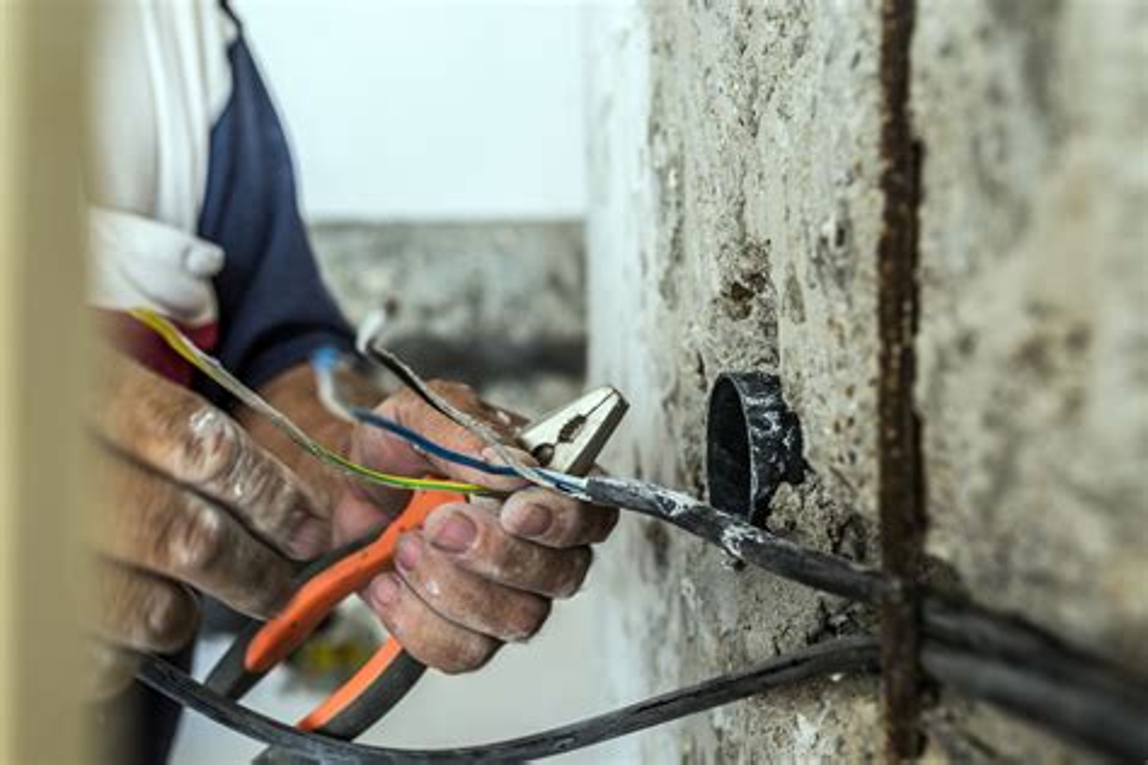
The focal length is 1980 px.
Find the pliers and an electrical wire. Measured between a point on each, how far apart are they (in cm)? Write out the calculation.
Pliers: at (376, 558), depth: about 76.0 cm
Electrical wire: at (282, 420), depth: about 63.8 cm
Offset in the image plane: about 5.8 cm
Depth offset = 76.0 - 63.8 = 12.2 cm
Distance = sqrt(offset in the image plane^2 + depth offset^2) = sqrt(5.8^2 + 12.2^2) = 13.5 cm
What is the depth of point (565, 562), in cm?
75.4
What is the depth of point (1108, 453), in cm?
49.0
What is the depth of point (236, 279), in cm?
101.1
